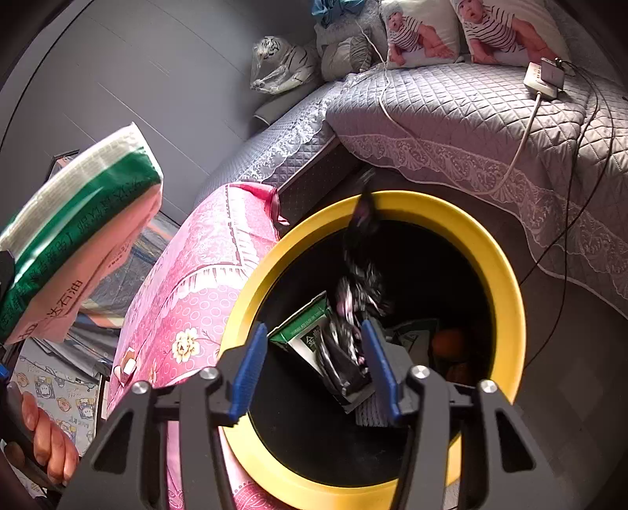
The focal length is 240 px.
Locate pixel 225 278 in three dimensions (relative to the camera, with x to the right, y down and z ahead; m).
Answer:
(-0.133, 0.018, 0.348)

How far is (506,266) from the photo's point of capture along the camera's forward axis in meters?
0.106

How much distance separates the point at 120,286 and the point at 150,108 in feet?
4.642

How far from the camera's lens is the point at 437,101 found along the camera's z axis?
405mm

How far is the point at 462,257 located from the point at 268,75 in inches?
71.35

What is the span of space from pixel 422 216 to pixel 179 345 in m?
0.297

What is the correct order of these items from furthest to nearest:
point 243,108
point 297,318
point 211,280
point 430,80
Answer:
point 243,108 → point 430,80 → point 211,280 → point 297,318

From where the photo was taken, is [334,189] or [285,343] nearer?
[285,343]

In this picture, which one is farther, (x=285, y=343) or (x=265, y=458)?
(x=285, y=343)

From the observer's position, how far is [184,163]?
1.633 metres

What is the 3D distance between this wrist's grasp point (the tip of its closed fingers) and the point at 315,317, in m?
0.141

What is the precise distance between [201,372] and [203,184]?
79.47 inches

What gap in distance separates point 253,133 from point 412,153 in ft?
5.177

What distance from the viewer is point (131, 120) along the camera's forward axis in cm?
123.0

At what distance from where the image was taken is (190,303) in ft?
0.999

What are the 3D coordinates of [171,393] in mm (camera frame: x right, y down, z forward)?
(-51, 45, 67)

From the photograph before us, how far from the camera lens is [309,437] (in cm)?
20.5

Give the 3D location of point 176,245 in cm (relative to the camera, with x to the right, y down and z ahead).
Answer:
(-34.6, -5.4, 53.5)

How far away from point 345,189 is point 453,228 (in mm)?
1113

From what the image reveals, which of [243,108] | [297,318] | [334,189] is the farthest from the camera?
[243,108]

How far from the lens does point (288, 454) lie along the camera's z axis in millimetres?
166

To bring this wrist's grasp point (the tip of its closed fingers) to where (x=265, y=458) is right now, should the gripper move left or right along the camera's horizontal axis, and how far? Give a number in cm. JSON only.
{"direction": "left", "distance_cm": 4.1}

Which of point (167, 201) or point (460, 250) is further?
point (167, 201)

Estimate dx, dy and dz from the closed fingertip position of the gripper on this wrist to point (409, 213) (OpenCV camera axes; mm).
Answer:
(78, -80, 55)

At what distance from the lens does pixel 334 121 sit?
0.870 m

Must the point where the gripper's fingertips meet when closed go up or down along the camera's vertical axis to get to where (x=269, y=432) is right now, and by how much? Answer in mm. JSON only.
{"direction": "down", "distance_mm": 118}

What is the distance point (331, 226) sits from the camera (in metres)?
0.246
